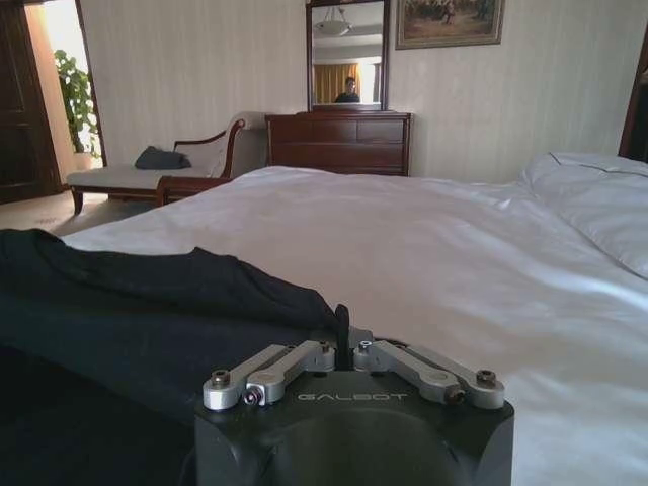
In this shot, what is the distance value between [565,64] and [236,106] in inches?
108.00

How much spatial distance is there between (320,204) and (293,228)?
0.760 ft

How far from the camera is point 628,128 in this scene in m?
2.869

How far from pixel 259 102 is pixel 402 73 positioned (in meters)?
1.307

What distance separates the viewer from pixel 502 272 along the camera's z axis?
0.623 metres

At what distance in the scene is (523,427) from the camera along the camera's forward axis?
31.1 cm

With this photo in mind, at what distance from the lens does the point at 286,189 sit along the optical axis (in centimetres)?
124.9

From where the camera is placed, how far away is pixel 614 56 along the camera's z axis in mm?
2849

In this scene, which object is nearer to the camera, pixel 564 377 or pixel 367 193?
pixel 564 377

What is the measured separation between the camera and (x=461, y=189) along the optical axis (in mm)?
1335

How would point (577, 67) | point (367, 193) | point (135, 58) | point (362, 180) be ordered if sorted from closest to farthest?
1. point (367, 193)
2. point (362, 180)
3. point (577, 67)
4. point (135, 58)

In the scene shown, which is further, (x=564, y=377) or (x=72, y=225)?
(x=72, y=225)

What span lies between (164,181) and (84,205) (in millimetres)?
2588

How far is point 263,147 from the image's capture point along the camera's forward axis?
353.2 cm

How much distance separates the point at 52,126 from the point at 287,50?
9.568ft

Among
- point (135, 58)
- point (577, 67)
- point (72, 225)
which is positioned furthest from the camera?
point (135, 58)

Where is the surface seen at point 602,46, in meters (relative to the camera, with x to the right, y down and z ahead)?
(2.047, -1.453, 2.849)

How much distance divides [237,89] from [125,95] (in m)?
1.265

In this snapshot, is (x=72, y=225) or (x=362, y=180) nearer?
(x=362, y=180)

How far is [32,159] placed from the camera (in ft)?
14.042

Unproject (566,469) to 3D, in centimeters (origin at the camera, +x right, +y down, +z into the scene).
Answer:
(17.2, 15.6, 27.6)

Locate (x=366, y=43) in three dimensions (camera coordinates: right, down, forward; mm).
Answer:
(379, -1671, 3236)

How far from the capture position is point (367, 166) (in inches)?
122.21
